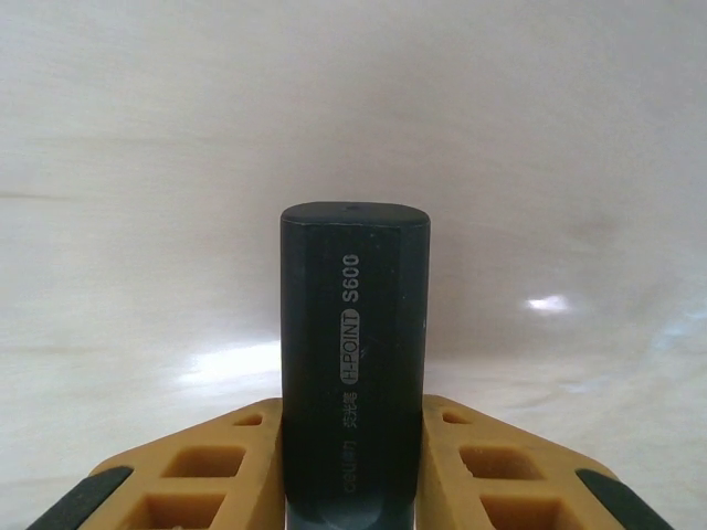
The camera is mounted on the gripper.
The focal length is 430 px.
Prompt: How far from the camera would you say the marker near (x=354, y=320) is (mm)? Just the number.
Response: 73

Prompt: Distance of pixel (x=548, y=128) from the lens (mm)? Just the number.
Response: 87

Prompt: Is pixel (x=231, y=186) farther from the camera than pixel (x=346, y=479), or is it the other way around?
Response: pixel (x=231, y=186)

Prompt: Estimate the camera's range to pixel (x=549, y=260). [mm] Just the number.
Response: 96

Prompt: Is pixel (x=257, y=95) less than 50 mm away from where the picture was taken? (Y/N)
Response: N

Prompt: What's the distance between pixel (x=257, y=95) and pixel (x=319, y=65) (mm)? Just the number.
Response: 15

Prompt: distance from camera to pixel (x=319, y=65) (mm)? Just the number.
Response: 87

